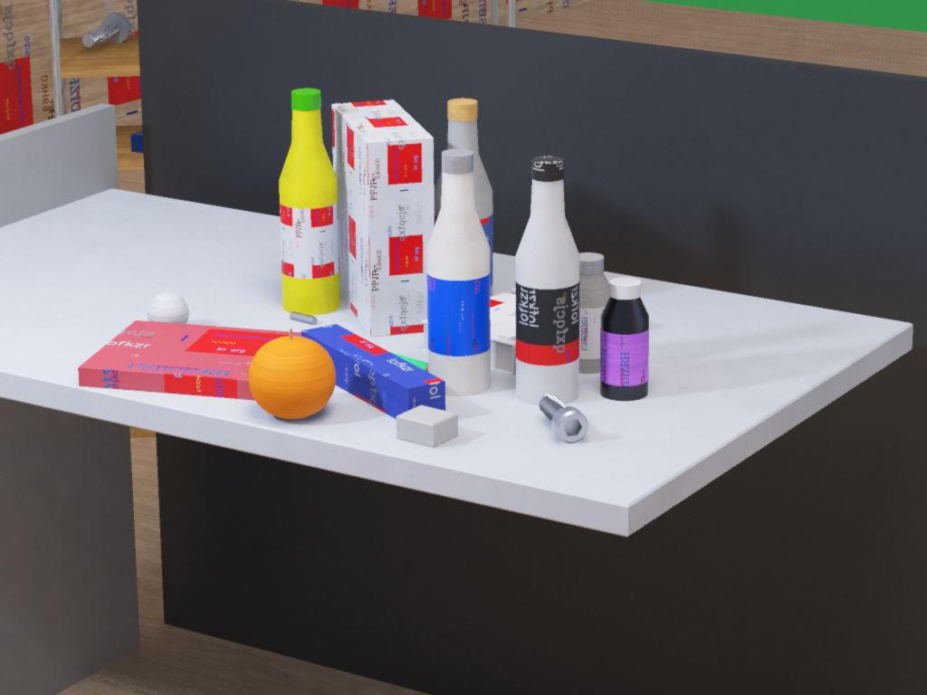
**Question:** Depth reading at point (x=320, y=181)? Measure in metres.
**Answer:** 2.88

**Question:** How far does the camera sit from the bottle at pixel (x=459, y=284)? Measure in metres.
**Answer:** 2.64

**Question:** Give me the depth of point (x=352, y=357). Measure in metres.
**Answer:** 2.67

**Question:** what depth is the box at pixel (x=377, y=373) at
Measure in metres.
**Answer:** 2.63

**Question:** How far is the box at pixel (x=377, y=373) away from point (x=565, y=276)? Measure in metres.
**Answer:** 0.20

